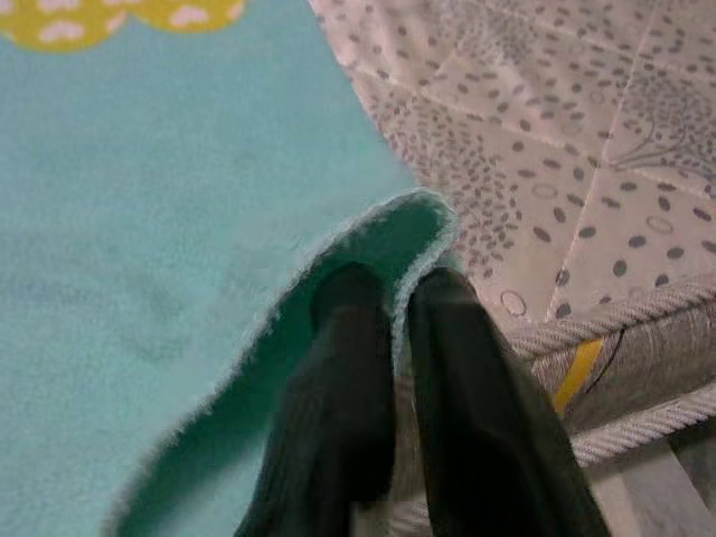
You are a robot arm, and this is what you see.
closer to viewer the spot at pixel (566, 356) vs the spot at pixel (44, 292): the spot at pixel (44, 292)
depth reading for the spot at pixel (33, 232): 153 mm
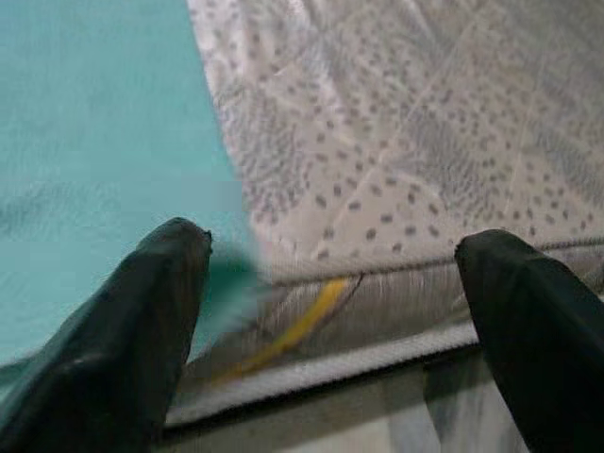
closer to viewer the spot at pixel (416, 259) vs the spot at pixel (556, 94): the spot at pixel (416, 259)
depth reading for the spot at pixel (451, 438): 681 mm
